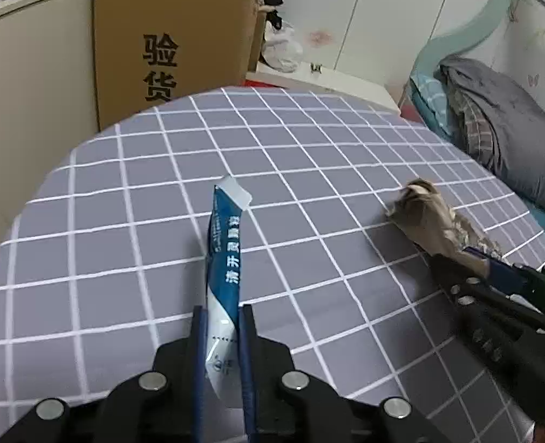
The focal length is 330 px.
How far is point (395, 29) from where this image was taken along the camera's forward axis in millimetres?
1311

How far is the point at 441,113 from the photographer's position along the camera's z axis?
1247mm

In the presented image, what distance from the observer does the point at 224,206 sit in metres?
0.148

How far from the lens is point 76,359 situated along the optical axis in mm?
125

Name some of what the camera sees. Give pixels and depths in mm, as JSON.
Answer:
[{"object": "blue-and-white sachet", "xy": [225, 272], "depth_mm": 127}, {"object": "grey checked counter", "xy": [87, 250], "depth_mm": 167}]

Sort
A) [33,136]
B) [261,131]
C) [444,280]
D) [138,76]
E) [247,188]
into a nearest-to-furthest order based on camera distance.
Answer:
[444,280], [247,188], [261,131], [33,136], [138,76]

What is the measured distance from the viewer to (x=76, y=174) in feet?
0.674

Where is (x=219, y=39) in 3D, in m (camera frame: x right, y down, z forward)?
(-0.125, -0.491, 0.791)

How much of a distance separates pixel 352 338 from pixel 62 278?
16.2 cm

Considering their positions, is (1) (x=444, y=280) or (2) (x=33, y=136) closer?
(1) (x=444, y=280)

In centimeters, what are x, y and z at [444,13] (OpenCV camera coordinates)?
(86.3, -97.6, 119.8)

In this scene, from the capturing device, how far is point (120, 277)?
162 mm

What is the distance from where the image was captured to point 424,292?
20.9 centimetres

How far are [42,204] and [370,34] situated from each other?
5.215ft

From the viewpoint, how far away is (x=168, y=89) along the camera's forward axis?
890 mm

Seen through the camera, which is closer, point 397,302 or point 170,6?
point 397,302

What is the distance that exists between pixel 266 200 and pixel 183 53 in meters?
0.773

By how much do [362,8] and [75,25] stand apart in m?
1.205
